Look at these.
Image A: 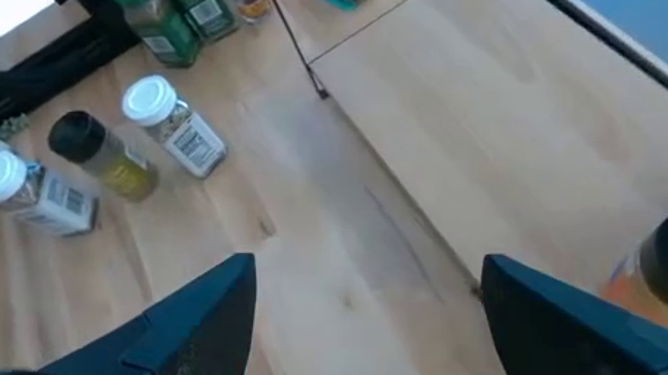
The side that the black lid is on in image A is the left.
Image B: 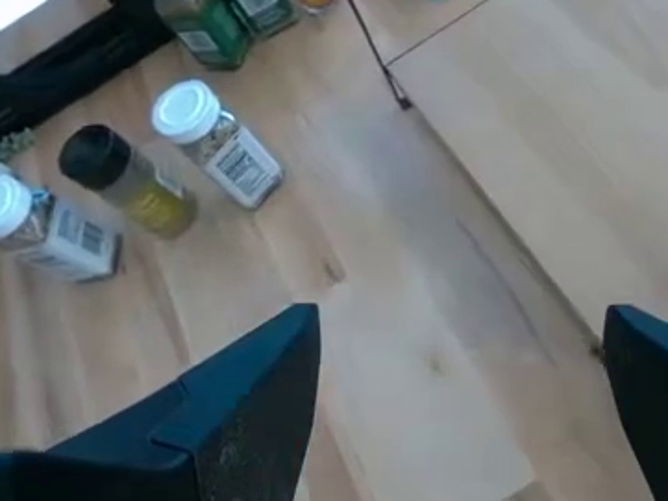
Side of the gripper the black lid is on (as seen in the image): left
